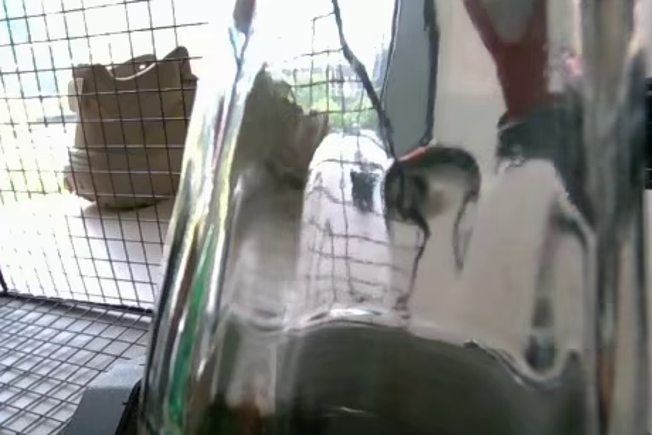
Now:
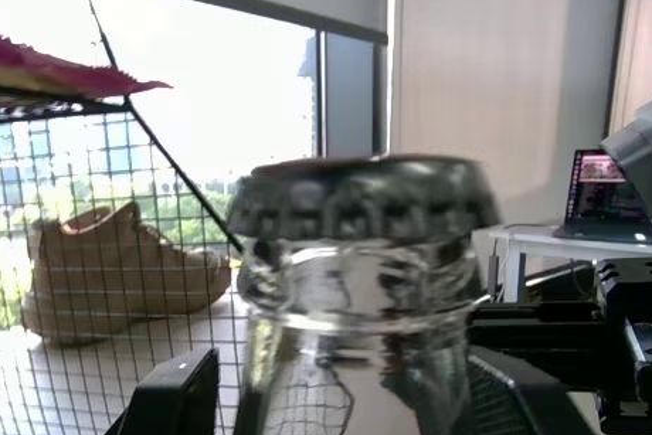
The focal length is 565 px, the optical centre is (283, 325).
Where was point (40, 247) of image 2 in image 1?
[83, 95]
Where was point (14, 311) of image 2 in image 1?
[58, 173]
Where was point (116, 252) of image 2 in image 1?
[165, 105]
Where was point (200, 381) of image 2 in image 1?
on the gripper
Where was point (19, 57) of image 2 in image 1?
out of view
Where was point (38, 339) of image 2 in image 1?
[84, 202]
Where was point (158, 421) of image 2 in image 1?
on the gripper
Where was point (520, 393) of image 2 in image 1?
on the gripper
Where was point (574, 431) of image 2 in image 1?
on the gripper
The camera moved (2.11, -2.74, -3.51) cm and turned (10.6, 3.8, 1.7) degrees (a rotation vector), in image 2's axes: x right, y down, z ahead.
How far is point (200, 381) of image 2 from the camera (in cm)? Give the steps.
Match in image 1: it moves with the camera, so can't triangulate
Depth ≈ 8.3 cm
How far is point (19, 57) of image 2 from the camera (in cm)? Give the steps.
Match in image 1: out of view, so can't triangulate
Depth ≈ 18.3 cm
